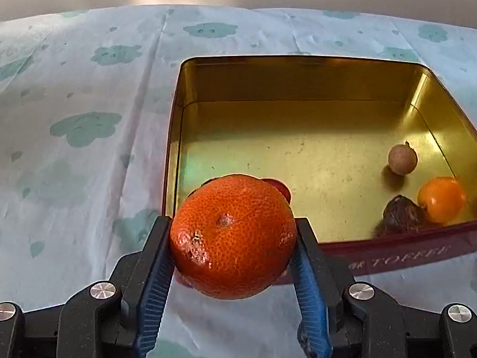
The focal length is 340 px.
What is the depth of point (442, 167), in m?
0.261
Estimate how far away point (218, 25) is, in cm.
43.4
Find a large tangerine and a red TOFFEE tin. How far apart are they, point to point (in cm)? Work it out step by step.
Large tangerine: pixel (232, 237), depth ≈ 9.5 cm
Red TOFFEE tin: pixel (423, 255), depth ≈ 18.5 cm
Offset across the image ≈ 13.2 cm
Depth offset = 18.5 − 9.5 = 9.0 cm
Total distance = √(offset across the image² + depth offset²) = √(13.2² + 9.0²) = 16.0 cm
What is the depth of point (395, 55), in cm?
39.2
